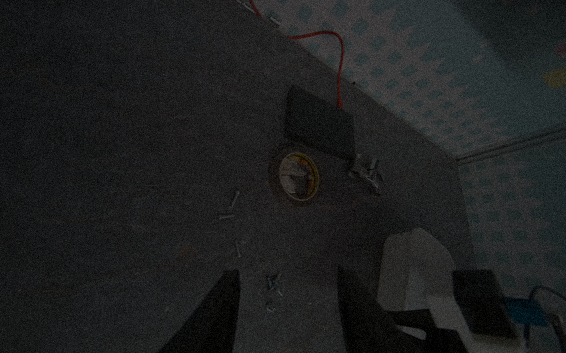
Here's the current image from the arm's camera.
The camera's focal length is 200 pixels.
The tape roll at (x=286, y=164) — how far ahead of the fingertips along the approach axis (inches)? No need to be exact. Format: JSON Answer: {"value_in": 10}
